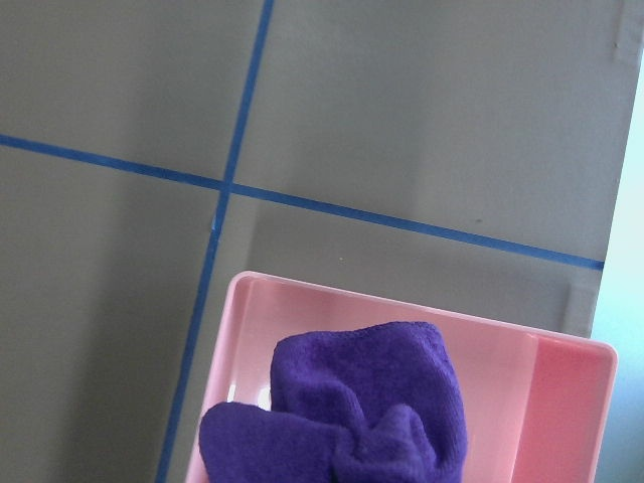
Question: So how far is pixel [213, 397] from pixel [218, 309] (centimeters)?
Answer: 9.5 centimeters

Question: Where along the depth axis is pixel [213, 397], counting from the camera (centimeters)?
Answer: 38.0 centimeters

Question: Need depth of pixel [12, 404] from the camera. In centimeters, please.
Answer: 43.5 centimeters

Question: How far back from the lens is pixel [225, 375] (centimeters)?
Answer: 42.4 centimeters

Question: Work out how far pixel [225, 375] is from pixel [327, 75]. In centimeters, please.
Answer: 30.6 centimeters

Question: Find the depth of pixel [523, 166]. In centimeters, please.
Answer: 48.3 centimeters

